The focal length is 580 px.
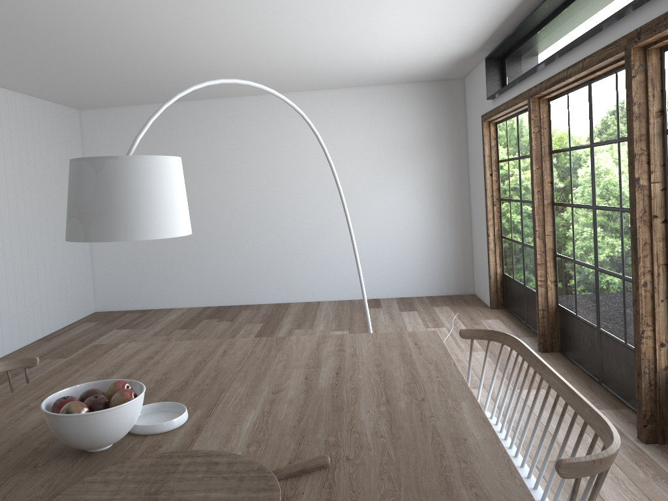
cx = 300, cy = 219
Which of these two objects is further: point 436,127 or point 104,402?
point 436,127

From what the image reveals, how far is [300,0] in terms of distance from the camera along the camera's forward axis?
4024mm

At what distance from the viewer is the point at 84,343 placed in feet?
20.8

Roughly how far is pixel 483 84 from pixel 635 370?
13.2 ft

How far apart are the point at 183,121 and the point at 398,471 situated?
22.6ft

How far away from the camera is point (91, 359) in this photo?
2870mm

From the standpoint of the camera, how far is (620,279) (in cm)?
369

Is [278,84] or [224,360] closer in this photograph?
[224,360]

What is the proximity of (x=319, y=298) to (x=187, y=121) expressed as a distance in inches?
119

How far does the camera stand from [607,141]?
3762 mm

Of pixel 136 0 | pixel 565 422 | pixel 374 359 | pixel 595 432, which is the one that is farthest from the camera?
pixel 136 0

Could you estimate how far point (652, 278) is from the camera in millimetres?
3141

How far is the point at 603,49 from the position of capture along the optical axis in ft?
11.2

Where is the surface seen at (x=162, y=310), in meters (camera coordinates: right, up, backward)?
(-1.89, -1.25, -7.91)

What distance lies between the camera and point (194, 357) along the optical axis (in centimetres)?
280

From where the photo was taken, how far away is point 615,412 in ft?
11.9

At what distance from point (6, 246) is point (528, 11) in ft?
18.3

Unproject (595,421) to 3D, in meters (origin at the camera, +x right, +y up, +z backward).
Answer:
(0.87, -0.59, -1.69)

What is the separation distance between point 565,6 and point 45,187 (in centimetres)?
589

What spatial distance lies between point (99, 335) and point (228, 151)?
2894mm

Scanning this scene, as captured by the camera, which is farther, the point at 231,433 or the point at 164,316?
the point at 164,316

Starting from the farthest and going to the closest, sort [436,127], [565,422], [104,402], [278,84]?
[436,127]
[278,84]
[565,422]
[104,402]

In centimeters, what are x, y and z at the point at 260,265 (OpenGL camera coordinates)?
(-55, -63, -790)
